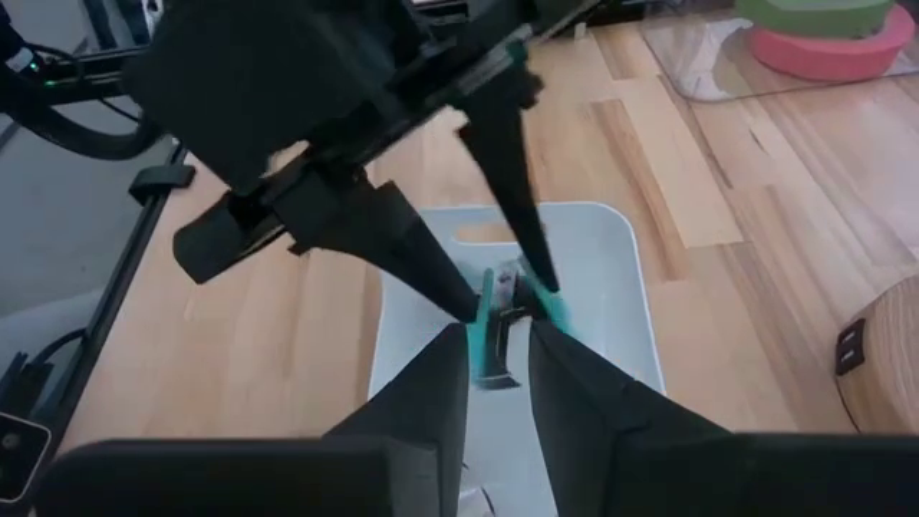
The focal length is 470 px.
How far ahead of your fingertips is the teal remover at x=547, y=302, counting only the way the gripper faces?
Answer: ~3.0 in
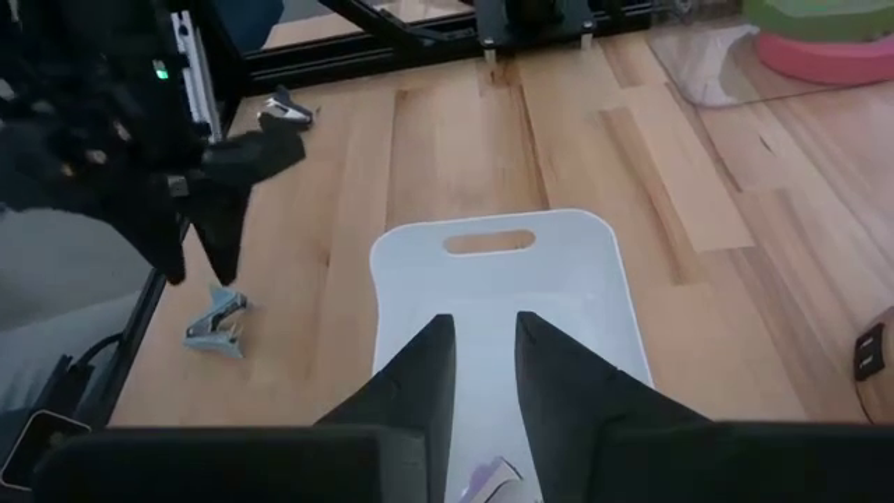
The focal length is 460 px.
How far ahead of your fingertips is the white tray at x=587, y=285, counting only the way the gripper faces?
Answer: ~6.9 in
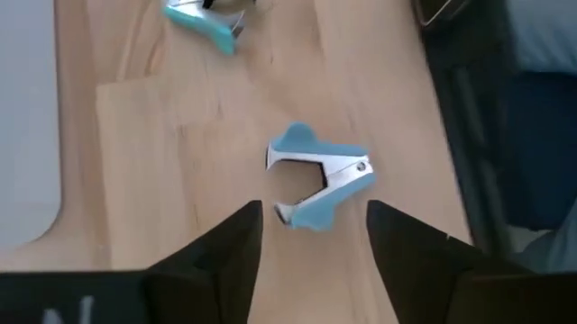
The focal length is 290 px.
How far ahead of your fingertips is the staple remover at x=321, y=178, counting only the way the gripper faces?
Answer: ~2.2 in
